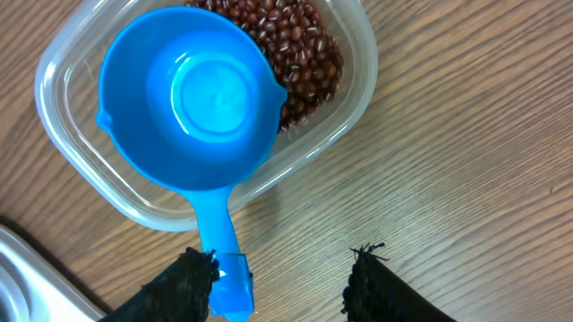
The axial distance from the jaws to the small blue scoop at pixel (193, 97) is 10 cm.
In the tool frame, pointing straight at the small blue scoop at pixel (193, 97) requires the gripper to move up.
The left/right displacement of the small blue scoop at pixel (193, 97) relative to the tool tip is 5 cm to the left.
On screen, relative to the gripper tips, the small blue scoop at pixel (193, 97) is higher.
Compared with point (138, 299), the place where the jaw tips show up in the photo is higher.
